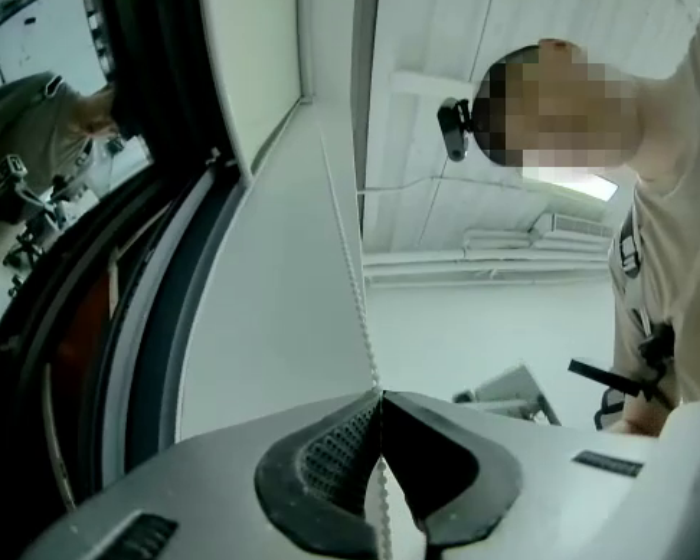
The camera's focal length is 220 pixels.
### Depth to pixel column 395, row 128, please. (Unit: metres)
1.187

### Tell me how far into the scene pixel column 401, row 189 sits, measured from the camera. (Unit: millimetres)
1546

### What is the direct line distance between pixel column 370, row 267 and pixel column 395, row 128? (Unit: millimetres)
1102

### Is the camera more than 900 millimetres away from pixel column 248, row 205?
no

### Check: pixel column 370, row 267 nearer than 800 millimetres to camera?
no

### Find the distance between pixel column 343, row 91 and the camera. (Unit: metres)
0.845

